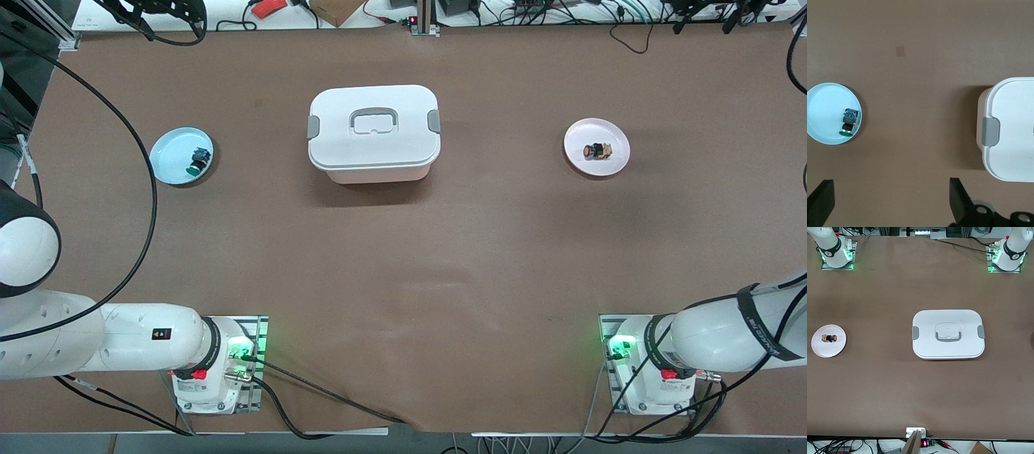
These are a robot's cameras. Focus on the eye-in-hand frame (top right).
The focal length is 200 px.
Question: Please estimate how far the white box seen at (1025, 136) lies ahead of the gripper tips along its pointing axis. In cm, please.
Answer: 26.2

Question: Exercise: find the lateral displacement from the fingertips to the white box seen at (1025, 136). In cm, please.
Answer: 27.3 right

